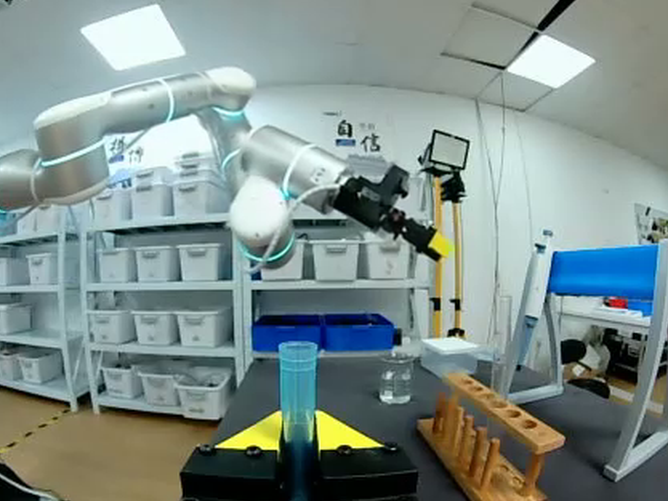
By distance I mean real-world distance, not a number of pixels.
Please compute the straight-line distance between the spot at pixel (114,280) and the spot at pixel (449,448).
Between the spot at pixel (114,280) and the spot at pixel (449,448), the distance is 2.30 m.
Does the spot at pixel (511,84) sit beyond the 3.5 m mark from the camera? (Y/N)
N
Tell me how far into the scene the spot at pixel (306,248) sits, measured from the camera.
Along the camera's viewing axis, the spot at pixel (306,248) is 2.05 m out.
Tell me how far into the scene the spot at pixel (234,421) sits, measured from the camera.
The camera sees the spot at pixel (234,421) at a depth of 0.47 m.
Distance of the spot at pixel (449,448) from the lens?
The camera's distance to the spot at pixel (449,448) comes out to 0.34 m.
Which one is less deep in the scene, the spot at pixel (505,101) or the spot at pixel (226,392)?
Between the spot at pixel (505,101) and the spot at pixel (226,392), the one that comes first in depth is the spot at pixel (226,392).
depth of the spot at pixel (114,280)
The distance between the lens and the spot at pixel (114,280) is 1.96 m.
